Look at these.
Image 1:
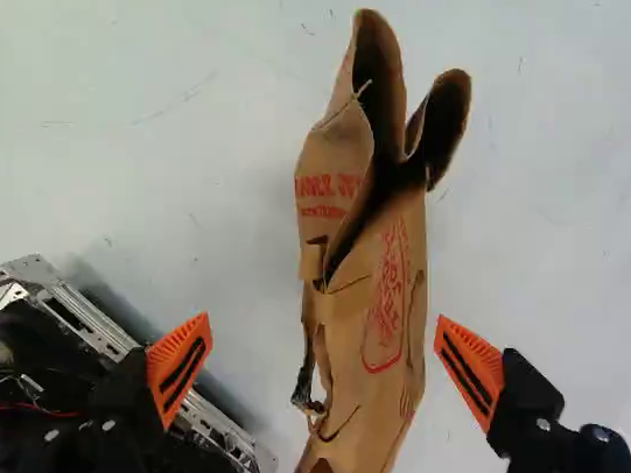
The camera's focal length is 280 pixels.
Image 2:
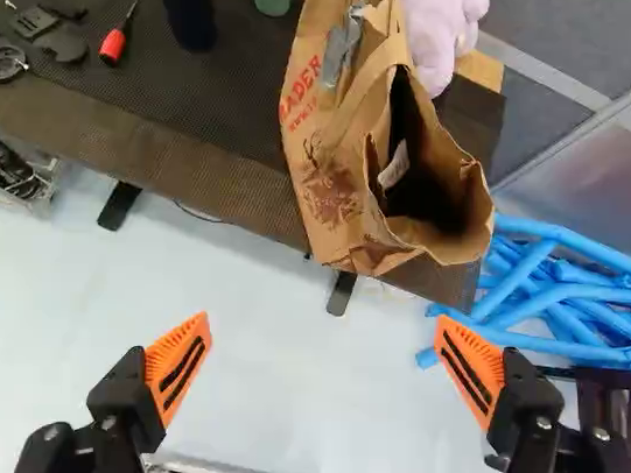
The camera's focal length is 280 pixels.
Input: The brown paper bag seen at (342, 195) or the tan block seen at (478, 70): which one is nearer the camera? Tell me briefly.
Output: The brown paper bag, by the look of it.
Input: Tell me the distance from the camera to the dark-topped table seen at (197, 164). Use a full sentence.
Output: The camera is 46.5 centimeters from the dark-topped table seen at (197, 164).
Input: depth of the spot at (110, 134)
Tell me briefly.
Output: I'd say 46.1 centimeters.
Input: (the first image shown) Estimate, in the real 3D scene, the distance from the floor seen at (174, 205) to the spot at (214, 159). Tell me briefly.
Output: Approximately 10.2 centimeters.
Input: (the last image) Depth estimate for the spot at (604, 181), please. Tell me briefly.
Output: Roughly 88.2 centimeters from the viewpoint.
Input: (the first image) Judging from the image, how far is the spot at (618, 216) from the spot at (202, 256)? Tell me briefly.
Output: Roughly 68.8 centimeters in a straight line.
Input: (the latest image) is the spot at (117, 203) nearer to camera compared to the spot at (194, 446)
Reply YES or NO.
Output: NO
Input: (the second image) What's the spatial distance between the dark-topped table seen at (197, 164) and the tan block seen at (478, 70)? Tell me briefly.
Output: Somewhere around 63.3 centimeters.
